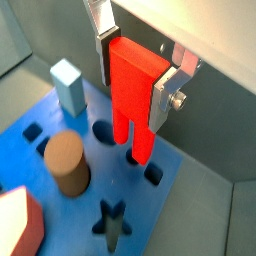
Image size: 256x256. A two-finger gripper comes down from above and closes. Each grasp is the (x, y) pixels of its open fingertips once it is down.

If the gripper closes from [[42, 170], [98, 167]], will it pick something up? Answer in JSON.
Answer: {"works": true}

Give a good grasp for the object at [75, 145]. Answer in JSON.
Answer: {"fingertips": [[44, 185], [93, 152]]}

